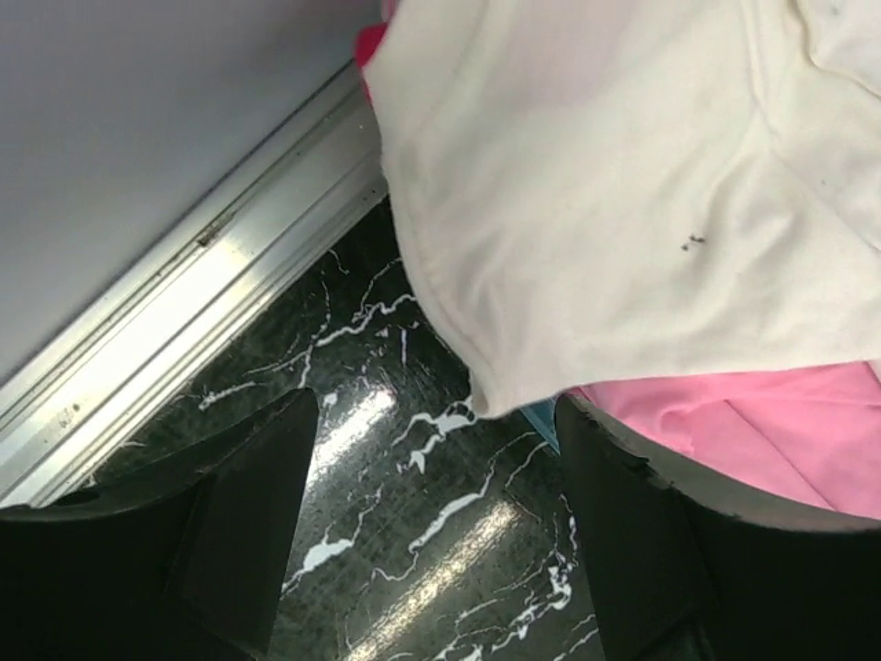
Which way, right or left, should you tell someone standing behind the camera and facing the same way to turn so the white cloth @ (635, 185) is straight ahead?
(A) right
(B) left
=> A
Should a rope on the white cloth @ (635, 185) be pulled rightwards to centre it in the frame?
(A) yes
(B) no
=> B
